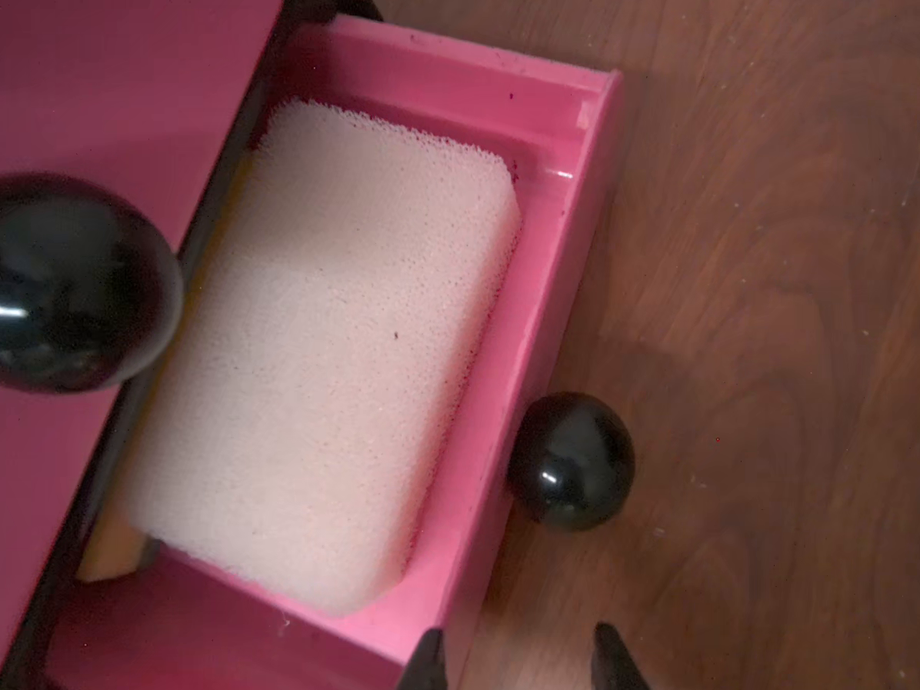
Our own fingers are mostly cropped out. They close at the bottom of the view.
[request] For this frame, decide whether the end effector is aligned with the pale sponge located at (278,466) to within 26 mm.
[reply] nope
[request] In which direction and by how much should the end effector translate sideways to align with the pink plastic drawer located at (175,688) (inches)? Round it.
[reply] 3 in to the left
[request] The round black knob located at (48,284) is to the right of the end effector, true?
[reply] nope
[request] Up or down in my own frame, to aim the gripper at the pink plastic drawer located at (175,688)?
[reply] down
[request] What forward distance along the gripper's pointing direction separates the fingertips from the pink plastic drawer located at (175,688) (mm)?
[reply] 12 mm
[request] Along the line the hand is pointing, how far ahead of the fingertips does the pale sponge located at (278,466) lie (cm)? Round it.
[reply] 4 cm
